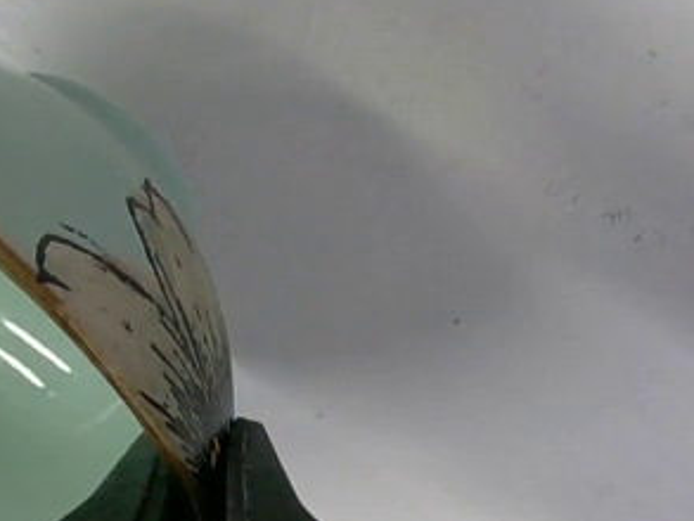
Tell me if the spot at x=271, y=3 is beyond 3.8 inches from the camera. Yes.
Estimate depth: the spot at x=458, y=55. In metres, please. The depth is 0.187 metres.
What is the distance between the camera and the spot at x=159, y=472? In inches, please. It's about 4.5 inches away.
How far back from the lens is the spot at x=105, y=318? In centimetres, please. The depth is 10.6 centimetres.
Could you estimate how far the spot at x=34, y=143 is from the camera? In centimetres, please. 11.7 centimetres or so.
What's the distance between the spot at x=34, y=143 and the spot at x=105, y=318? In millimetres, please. About 28 millimetres.
